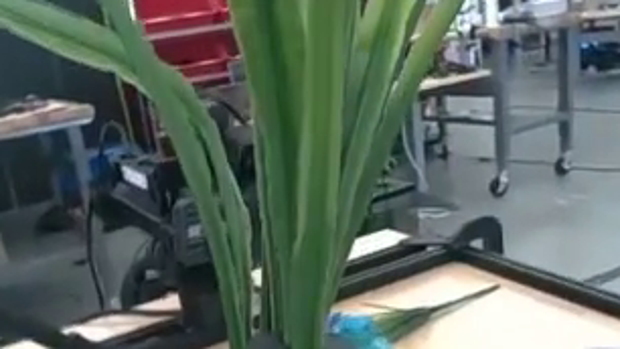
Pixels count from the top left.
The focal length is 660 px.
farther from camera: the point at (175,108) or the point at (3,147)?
The point at (3,147)
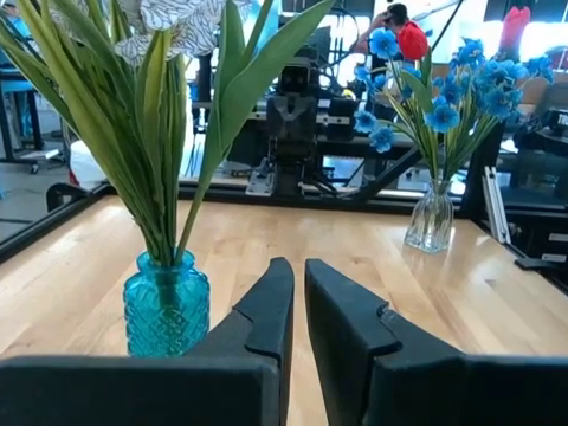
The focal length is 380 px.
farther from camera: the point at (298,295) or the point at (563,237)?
The point at (563,237)
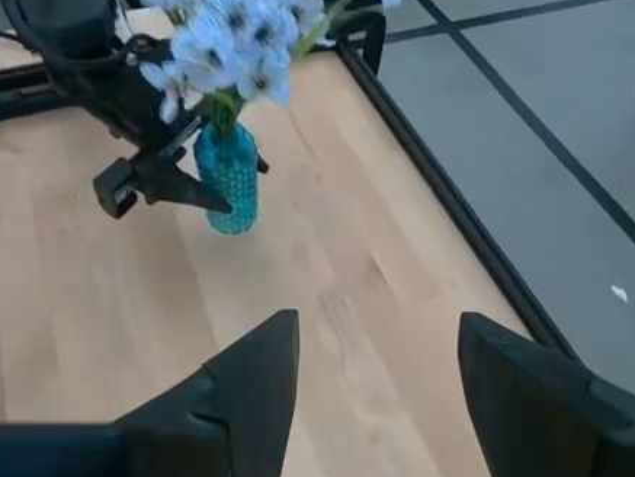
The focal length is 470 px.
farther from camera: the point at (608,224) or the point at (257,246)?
The point at (608,224)
